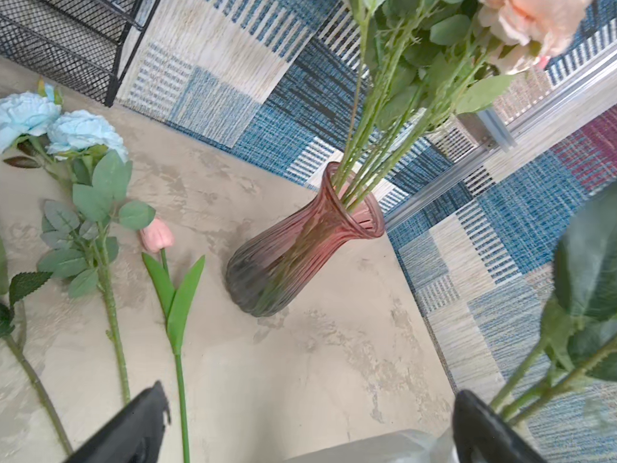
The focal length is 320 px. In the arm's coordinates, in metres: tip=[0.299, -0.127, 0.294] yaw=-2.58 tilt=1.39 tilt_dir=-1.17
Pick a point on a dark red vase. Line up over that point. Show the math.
Dark red vase: at (281, 258)
Where the gripper would land: below the picture
Error right in the picture ~ 0.092 m
Error up in the picture ~ 0.241 m
Picture right, in the arm's axes = (cos(yaw), sin(yaw)) = (cos(-2.58), sin(-2.58)) = (-0.846, -0.533)
Picture up, in the arm's axes = (-sin(yaw), cos(yaw)) = (0.533, -0.846)
Move = error right * picture right + error up * picture up = 0.092 * (-0.846, -0.533) + 0.241 * (0.533, -0.846) = (0.051, -0.253) m
New position = tip + move = (0.299, -0.127) + (0.051, -0.253) = (0.350, -0.380) m
Distance to move = sqrt(0.051**2 + (-0.253)**2) = 0.258 m
Lined up to begin with (within 0.02 m)? 0.258 >= 0.02, so no
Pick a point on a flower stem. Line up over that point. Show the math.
Flower stem: at (10, 341)
Where the gripper would land: below the picture
Error right in the picture ~ -0.100 m
Error up in the picture ~ 0.104 m
Picture right, in the arm's axes = (cos(yaw), sin(yaw)) = (cos(-2.58), sin(-2.58)) = (-0.846, -0.533)
Picture up, in the arm's axes = (-sin(yaw), cos(yaw)) = (0.533, -0.846)
Move = error right * picture right + error up * picture up = -0.100 * (-0.846, -0.533) + 0.104 * (0.533, -0.846) = (0.140, -0.035) m
New position = tip + move = (0.299, -0.127) + (0.140, -0.035) = (0.439, -0.162) m
Distance to move = sqrt(0.140**2 + (-0.035)**2) = 0.144 m
Lined up to begin with (within 0.02 m)? 0.144 >= 0.02, so no
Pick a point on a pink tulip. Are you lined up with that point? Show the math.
Pink tulip: at (155, 236)
Where the gripper would land: below the picture
Error right in the picture ~ -0.041 m
Error up in the picture ~ 0.243 m
Picture right, in the arm's axes = (cos(yaw), sin(yaw)) = (cos(-2.58), sin(-2.58)) = (-0.846, -0.533)
Picture up, in the arm's axes = (-sin(yaw), cos(yaw)) = (0.533, -0.846)
Move = error right * picture right + error up * picture up = -0.041 * (-0.846, -0.533) + 0.243 * (0.533, -0.846) = (0.164, -0.184) m
New position = tip + move = (0.299, -0.127) + (0.164, -0.184) = (0.463, -0.311) m
Distance to move = sqrt(0.164**2 + (-0.184)**2) = 0.246 m
Lined up (within 0.02 m)? 0.246 >= 0.02, so no
